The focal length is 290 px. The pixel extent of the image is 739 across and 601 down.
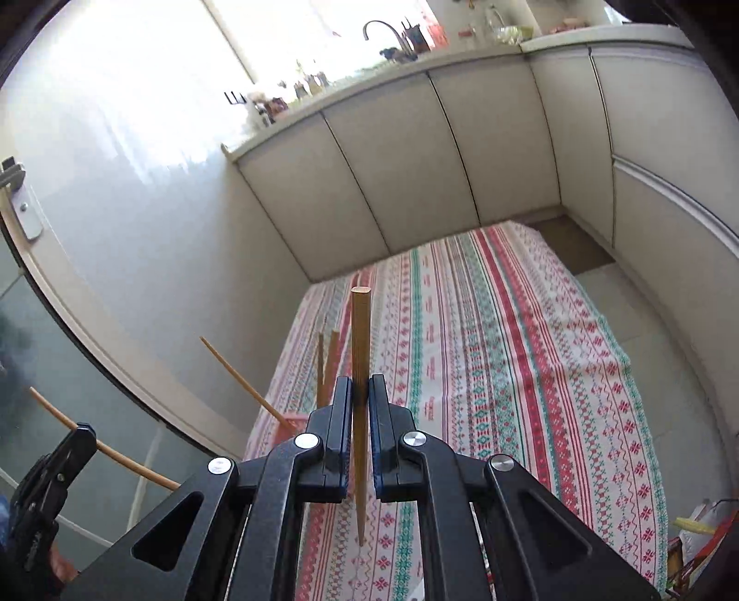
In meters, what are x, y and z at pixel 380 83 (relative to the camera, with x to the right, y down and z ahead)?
(0.066, -0.781, 0.738)

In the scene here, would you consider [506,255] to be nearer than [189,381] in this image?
Yes

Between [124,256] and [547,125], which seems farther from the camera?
[547,125]

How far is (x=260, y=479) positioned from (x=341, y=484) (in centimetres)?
2.2

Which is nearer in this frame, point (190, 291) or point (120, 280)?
point (120, 280)

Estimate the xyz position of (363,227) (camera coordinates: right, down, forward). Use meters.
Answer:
(0.010, -0.349, 1.129)

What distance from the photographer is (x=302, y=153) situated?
93.2cm

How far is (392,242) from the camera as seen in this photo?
3.821 feet

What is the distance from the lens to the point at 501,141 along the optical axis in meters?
0.821

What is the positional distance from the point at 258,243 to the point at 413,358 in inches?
32.01

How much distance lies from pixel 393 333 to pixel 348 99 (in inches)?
32.83

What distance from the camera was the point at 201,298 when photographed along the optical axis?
69.7 cm

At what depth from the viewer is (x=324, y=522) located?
29.6cm

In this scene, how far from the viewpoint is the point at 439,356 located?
42.9 centimetres

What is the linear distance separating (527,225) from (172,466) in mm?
1434

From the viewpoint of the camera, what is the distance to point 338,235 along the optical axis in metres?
1.164

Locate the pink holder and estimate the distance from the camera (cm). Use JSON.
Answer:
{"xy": [293, 421], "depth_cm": 32.4}

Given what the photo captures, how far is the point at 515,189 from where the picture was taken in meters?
0.943
